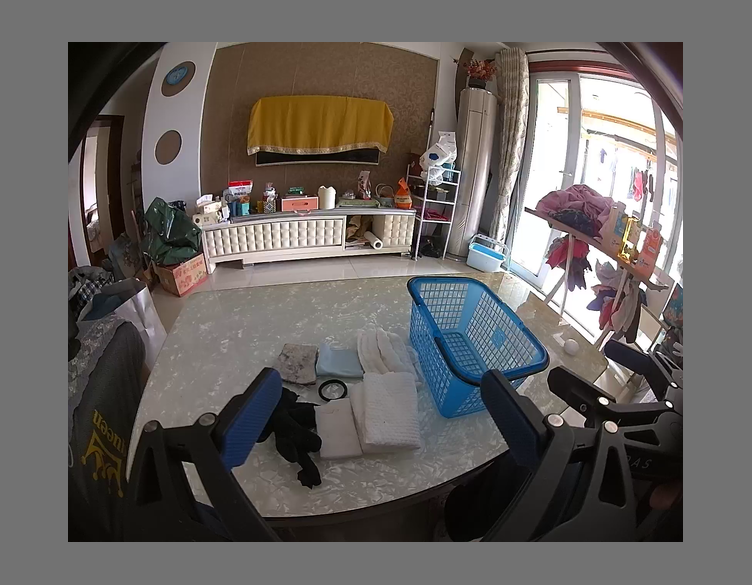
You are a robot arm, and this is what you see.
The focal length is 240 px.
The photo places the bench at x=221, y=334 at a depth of forty-five centimetres.
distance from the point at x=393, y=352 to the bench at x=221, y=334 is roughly thirty-nine centimetres
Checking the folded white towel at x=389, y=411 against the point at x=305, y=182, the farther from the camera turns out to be the point at x=305, y=182.
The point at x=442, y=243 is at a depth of two hundred nine centimetres.
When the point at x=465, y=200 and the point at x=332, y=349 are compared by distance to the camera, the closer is the point at x=332, y=349.
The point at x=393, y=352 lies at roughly forty-three centimetres from the camera.
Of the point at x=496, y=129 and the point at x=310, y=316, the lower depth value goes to the point at x=310, y=316.
